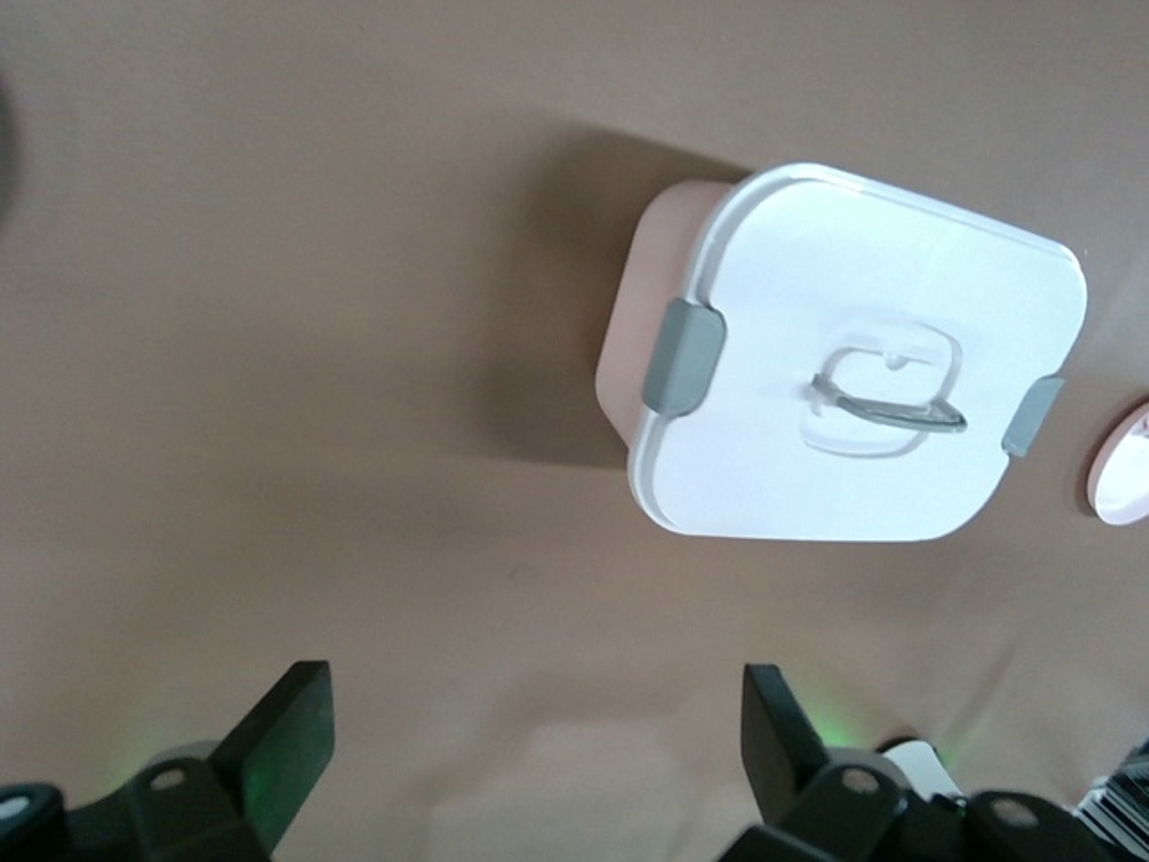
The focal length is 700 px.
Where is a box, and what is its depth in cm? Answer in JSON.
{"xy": [862, 378], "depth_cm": 44.3}
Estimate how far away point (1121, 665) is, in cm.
111.9
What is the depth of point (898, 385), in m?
0.458
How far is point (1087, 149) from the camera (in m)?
0.619
